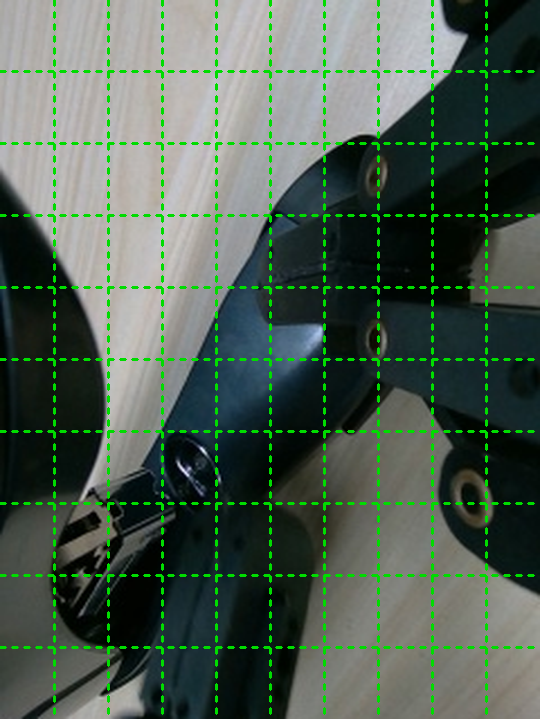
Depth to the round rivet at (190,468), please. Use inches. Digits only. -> 5.9
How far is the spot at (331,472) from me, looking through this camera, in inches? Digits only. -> 5.5
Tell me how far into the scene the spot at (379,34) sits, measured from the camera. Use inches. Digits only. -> 4.3
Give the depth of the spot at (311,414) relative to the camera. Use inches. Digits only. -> 4.9
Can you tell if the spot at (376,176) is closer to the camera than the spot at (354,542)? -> yes
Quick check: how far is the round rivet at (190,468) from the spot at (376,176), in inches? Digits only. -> 4.2
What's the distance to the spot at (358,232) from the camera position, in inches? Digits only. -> 2.9
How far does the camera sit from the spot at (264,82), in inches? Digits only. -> 5.2
